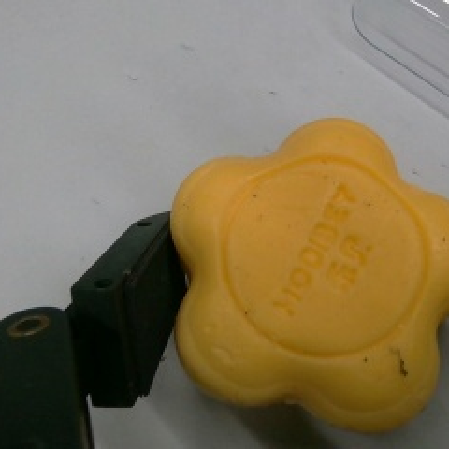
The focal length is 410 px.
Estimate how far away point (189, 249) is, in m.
0.07
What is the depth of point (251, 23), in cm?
15.0
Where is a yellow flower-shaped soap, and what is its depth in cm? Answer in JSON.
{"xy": [332, 255], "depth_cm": 7.7}
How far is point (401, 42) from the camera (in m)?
0.15
